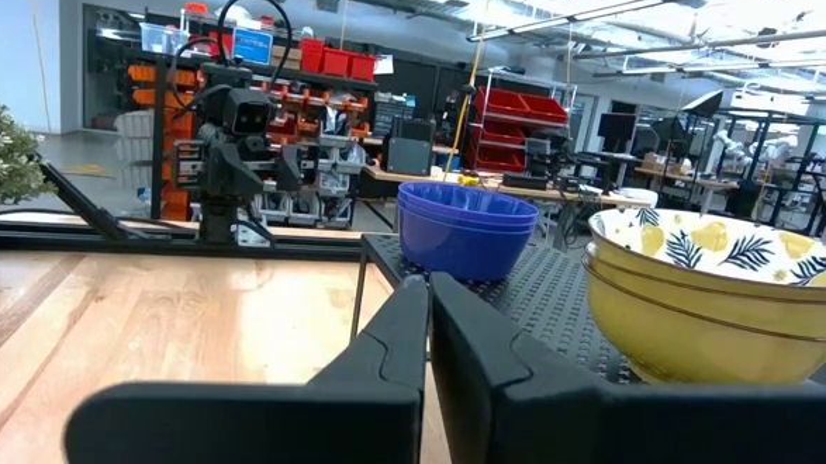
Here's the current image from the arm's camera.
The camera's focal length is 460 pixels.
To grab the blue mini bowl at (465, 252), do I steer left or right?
right
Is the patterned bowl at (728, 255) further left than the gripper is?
no
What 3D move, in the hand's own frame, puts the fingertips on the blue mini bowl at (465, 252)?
right 5.5 cm, then down 9.3 cm, then forward 21.7 cm
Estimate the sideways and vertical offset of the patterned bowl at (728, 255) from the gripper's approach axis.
right 19.5 cm, then down 6.0 cm
